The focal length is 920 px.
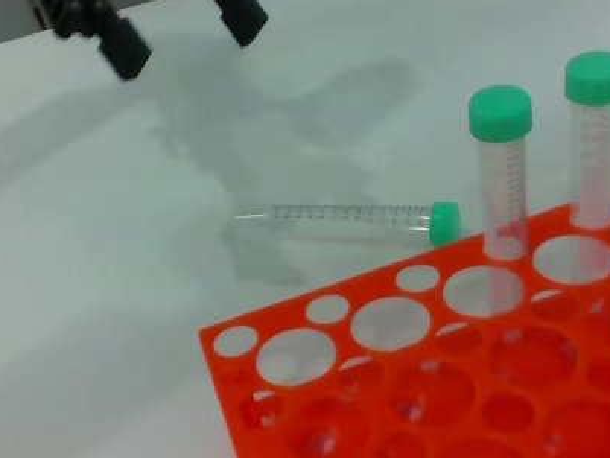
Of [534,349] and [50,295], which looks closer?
[534,349]

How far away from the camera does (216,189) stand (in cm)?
53.6

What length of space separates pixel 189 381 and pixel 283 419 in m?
0.112

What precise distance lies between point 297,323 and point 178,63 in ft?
1.203

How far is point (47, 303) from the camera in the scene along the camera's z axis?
48.0 centimetres

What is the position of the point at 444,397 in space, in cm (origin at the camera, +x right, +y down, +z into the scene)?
(4.9, 5.9, 32.1)

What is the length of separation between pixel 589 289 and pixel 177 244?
23.9 centimetres

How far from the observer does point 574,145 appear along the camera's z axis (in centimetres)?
34.5

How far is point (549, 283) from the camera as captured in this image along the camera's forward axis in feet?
1.124

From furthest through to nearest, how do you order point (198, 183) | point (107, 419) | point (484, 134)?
point (198, 183), point (107, 419), point (484, 134)

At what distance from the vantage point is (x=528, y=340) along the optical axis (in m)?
0.330

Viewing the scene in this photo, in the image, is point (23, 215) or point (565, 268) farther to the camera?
point (23, 215)

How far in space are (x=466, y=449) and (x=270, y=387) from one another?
0.241 ft

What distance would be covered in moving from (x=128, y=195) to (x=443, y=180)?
0.610ft

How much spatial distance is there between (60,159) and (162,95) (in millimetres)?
89

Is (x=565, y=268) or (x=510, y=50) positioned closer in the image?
(x=565, y=268)

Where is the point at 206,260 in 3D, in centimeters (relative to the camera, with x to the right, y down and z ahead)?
(-5.2, 1.7, 48.6)

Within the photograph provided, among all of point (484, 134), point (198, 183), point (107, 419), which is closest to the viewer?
point (484, 134)

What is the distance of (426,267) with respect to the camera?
1.197 ft

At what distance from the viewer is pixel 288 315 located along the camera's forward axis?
0.356 meters

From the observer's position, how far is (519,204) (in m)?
0.340

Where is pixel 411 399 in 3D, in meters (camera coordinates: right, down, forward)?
(0.037, 0.060, 0.325)

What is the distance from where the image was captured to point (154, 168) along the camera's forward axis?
0.565 m
